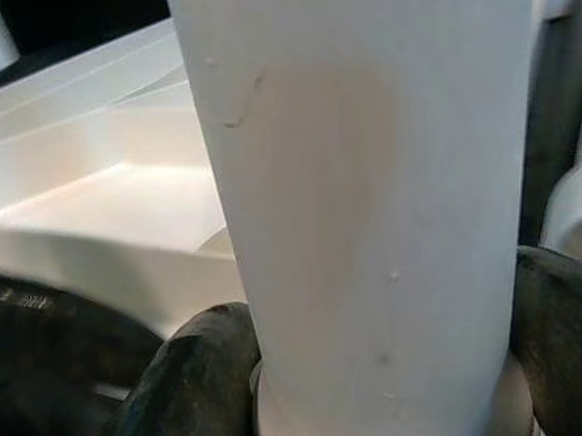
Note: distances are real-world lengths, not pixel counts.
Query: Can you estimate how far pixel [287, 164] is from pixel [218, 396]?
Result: 0.032 meters
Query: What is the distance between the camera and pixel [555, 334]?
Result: 0.066 meters
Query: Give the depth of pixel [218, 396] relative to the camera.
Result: 0.068 meters
